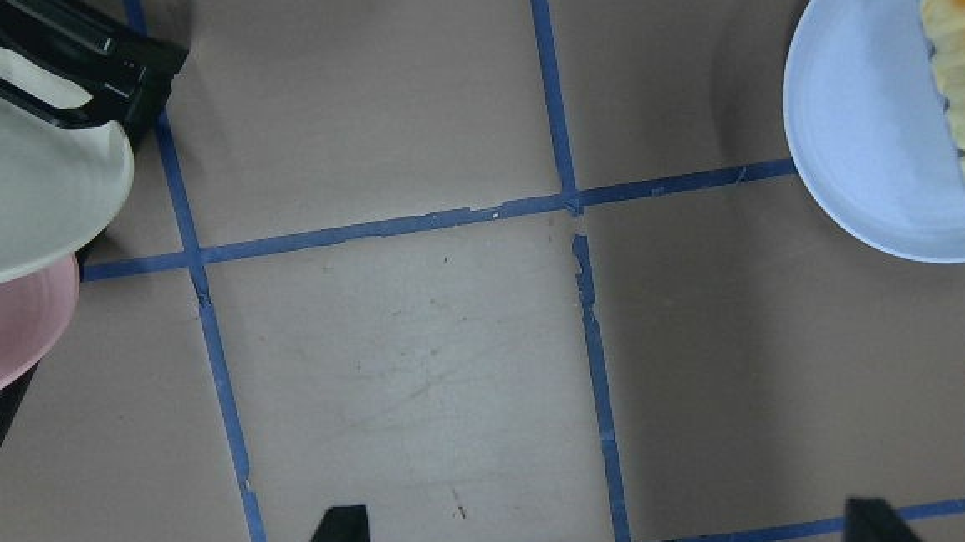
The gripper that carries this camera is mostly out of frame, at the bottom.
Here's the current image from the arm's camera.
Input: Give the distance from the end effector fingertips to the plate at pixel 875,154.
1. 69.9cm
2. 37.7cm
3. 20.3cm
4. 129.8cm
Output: 2
